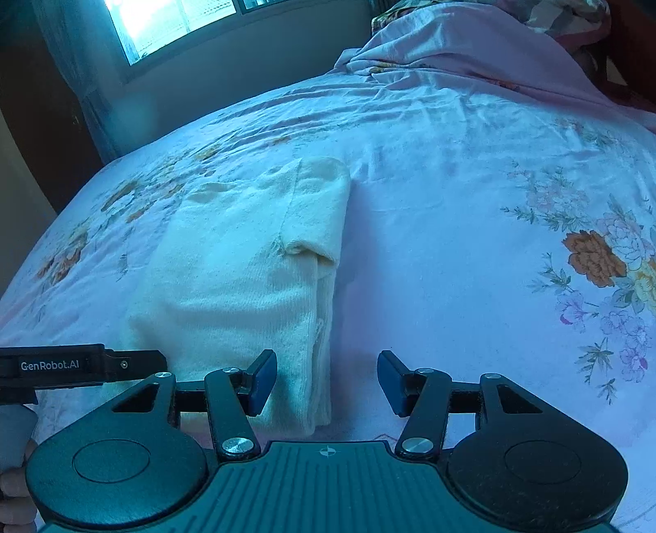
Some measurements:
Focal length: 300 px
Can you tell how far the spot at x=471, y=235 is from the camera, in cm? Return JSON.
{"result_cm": 22}
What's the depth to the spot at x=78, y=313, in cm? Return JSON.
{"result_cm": 30}
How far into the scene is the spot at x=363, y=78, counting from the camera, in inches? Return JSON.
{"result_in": 28}
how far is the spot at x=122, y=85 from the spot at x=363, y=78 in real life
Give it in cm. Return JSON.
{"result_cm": 171}
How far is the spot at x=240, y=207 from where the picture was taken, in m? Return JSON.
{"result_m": 0.31}
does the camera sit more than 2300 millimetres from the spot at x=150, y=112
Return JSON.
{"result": false}
